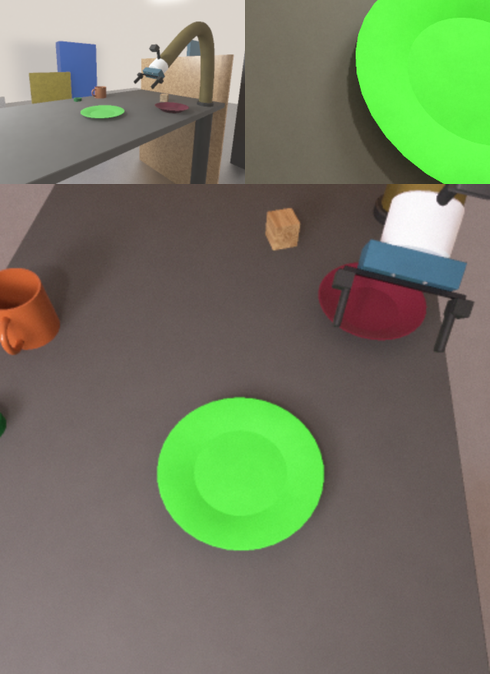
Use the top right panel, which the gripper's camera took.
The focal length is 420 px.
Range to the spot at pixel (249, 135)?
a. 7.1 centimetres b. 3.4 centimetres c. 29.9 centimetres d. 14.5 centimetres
c. 29.9 centimetres
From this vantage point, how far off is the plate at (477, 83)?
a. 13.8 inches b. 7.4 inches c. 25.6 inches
a. 13.8 inches
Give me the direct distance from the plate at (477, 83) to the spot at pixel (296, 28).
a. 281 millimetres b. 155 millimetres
b. 155 millimetres
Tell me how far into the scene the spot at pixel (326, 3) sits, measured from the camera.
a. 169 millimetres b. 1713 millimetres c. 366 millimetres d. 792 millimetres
c. 366 millimetres
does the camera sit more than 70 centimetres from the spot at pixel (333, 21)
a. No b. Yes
a. No
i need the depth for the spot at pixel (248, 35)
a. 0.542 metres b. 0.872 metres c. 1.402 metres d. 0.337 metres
d. 0.337 metres
